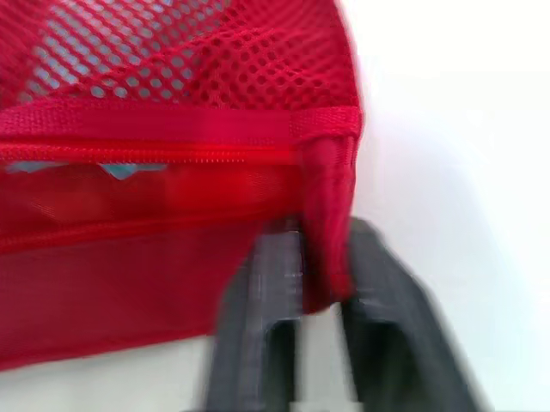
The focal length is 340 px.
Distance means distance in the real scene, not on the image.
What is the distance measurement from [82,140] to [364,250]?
77 mm

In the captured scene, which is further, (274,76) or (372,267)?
(274,76)

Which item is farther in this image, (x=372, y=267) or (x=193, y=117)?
(x=193, y=117)

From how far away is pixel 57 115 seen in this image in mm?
86

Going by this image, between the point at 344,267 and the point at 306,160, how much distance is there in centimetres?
3.4

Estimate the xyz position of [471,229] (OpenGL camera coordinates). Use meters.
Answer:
(0.062, -0.008, -0.107)

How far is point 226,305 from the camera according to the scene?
0.199 ft

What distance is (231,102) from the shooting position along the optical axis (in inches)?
4.60

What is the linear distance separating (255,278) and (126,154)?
0.053m

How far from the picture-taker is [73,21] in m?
0.118

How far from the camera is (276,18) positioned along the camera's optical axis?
0.388 feet

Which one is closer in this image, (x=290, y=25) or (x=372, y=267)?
(x=372, y=267)

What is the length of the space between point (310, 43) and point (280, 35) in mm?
11

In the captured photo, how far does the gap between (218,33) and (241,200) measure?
6.1 cm

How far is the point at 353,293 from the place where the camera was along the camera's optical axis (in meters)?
0.063

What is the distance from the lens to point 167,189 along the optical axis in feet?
0.341

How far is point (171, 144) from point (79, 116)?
24 mm

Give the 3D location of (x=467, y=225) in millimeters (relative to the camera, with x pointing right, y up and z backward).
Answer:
(62, -7, -107)

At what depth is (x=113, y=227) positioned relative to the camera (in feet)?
0.327

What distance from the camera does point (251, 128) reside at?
0.317ft

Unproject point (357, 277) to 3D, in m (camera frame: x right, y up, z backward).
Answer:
(0.015, -0.014, -0.064)
